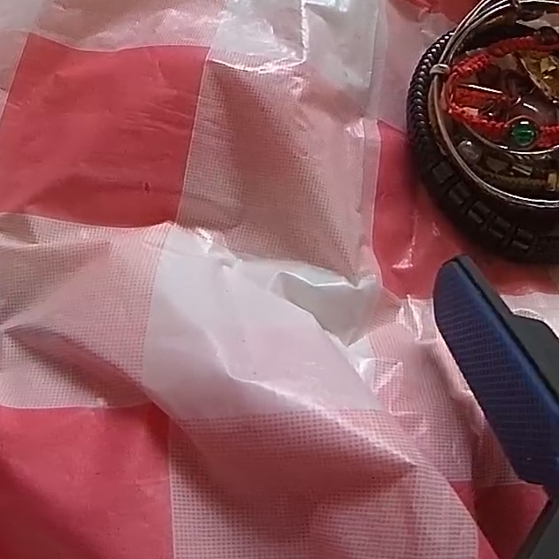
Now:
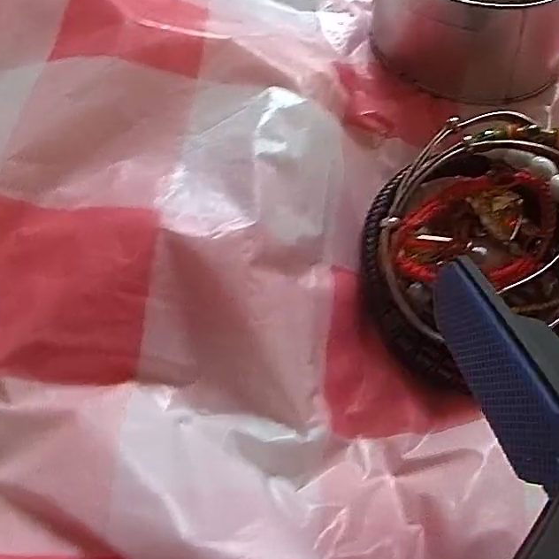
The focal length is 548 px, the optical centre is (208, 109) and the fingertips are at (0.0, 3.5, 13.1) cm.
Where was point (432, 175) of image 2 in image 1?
[479, 35]
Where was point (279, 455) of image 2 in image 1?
[328, 304]
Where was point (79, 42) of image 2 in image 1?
out of view
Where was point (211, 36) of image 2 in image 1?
out of view
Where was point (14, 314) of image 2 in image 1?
[47, 152]
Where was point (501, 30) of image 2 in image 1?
out of view
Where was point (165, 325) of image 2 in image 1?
[210, 159]
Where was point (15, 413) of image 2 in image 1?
[42, 252]
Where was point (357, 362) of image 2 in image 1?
[406, 218]
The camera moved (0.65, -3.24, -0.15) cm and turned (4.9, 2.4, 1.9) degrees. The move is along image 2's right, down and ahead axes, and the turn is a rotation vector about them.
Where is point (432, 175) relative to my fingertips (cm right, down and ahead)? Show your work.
Same point in image 1: (479, 35)
Lens distortion: too large to triangulate
Depth by eye: about 15.5 cm
Right of the camera: about 6.8 cm
Down from the camera: about 2.0 cm
Offset = (right, down, depth) - fingertips = (6.8, 2.0, 15.5) - (0.0, 3.5, 13.1) = (6.8, -1.5, 2.4) cm
Between the fingers? no
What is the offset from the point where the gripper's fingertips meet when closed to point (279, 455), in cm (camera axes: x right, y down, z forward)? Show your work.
Same point in image 1: (328, 304)
Lens distortion: too large to triangulate
Depth by eye: about 11.5 cm
Right of the camera: about 1.7 cm
Down from the camera: about 8.6 cm
Offset = (right, down, depth) - fingertips = (1.7, 8.6, 11.5) - (0.0, 3.5, 13.1) = (1.7, 5.1, -1.6) cm
Between the fingers? no
